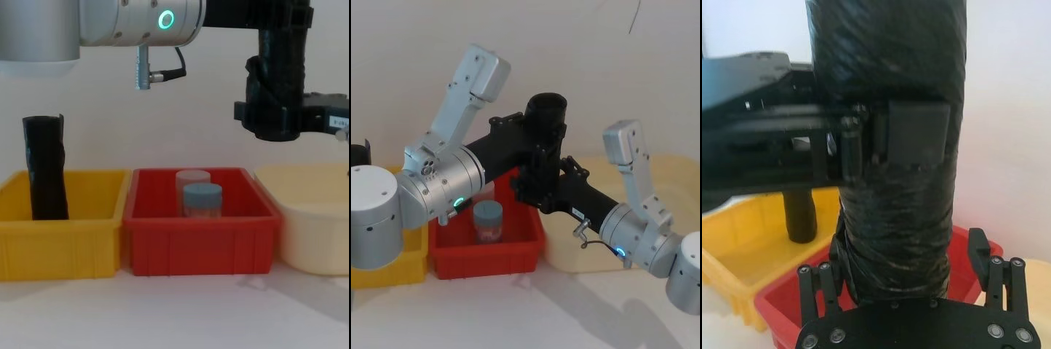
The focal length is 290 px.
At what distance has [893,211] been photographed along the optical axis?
105 millimetres

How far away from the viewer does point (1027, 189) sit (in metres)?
0.371

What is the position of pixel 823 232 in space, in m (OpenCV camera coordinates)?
(-0.089, 0.098, 0.493)

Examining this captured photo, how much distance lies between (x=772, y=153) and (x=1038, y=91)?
33.4 centimetres

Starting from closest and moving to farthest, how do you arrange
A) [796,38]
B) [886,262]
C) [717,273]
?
[886,262] → [717,273] → [796,38]

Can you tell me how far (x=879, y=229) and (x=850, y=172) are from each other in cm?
3.0

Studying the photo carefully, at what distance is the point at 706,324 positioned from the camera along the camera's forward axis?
0.343m

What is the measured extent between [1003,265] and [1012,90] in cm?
28.3

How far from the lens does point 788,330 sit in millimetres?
257

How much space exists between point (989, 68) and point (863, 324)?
35.1cm

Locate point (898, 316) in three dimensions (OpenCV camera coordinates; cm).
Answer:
(0.7, 4.7, 9.5)

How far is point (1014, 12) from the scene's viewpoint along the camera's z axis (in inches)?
12.32

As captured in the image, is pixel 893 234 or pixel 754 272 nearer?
pixel 893 234

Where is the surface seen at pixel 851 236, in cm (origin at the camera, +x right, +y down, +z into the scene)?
(-1.0, 2.6, 12.3)

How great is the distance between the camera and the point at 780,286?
0.306 m

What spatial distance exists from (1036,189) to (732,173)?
37.4 cm

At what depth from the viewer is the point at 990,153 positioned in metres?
0.391

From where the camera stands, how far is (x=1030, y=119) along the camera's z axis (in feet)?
1.112

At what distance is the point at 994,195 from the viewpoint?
409mm

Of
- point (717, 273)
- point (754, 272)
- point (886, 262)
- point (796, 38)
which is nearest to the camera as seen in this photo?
point (886, 262)

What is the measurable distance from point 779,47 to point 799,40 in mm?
66

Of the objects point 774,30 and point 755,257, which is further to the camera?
point 774,30

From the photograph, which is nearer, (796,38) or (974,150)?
(974,150)
